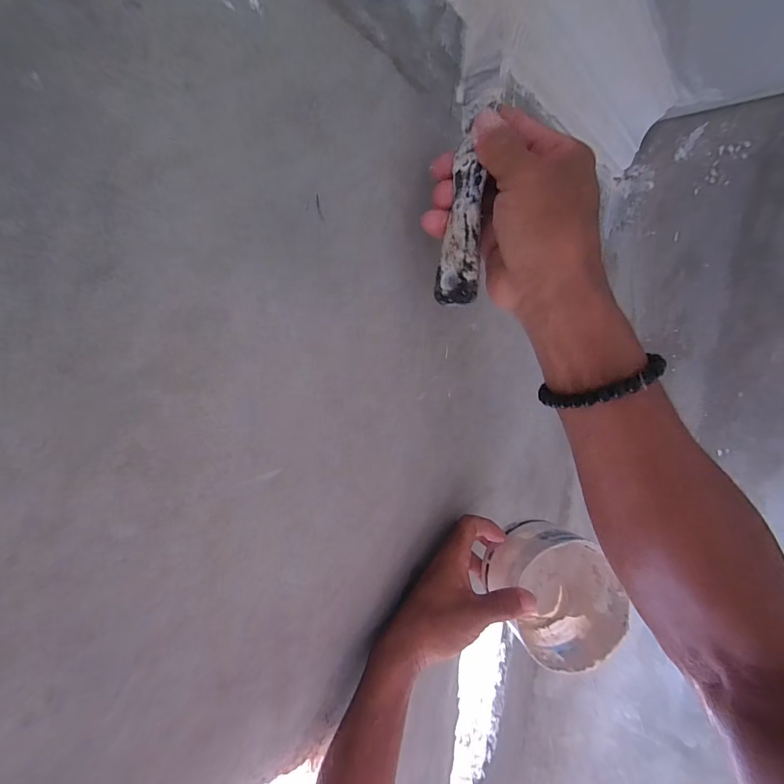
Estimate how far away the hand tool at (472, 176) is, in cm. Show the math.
Edge pixels: (484, 82), (453, 305)
Physical span parallel to the image plane ~ 13.9 cm
Span in the image = sqrt((484 - 453)**2 + (305 - 82)**2) = 225 px
Focal length ~ 380 px
Depth = focal length * physical span / span in the image = 380 * 13.9 / 225 = 23.5 cm
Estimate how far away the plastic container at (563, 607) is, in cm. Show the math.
Edge pixels: (511, 525), (605, 658)
Physical span parallel to the image plane ~ 15.7 cm
Span in the image = sqrt((605 - 511)**2 + (658 - 525)**2) = 163 px
Depth = focal length * physical span / span in the image = 380 * 15.7 / 163 = 36.6 cm
